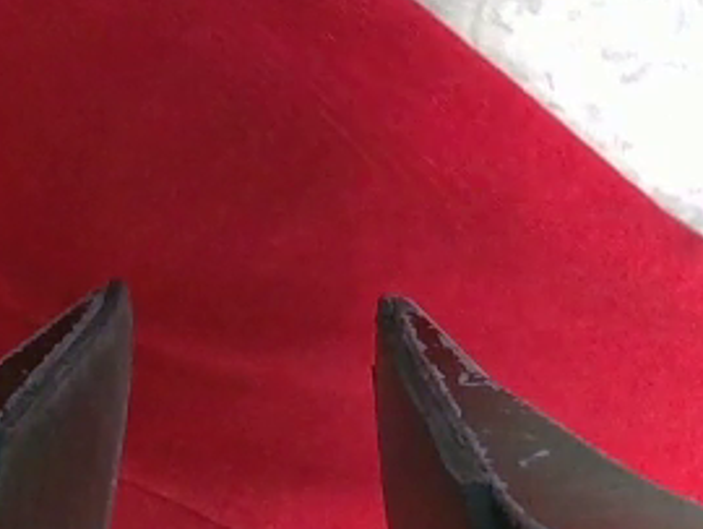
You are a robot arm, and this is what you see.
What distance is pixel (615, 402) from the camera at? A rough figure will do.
about 207 mm
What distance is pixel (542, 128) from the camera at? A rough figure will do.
about 173 mm
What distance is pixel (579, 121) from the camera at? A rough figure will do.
about 177 mm
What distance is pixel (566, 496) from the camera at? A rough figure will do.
about 80 mm
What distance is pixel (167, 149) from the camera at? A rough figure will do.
about 145 mm
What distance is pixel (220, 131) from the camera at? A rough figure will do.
about 147 mm
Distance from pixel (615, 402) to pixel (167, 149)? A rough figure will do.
about 109 mm
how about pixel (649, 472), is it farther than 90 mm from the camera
yes
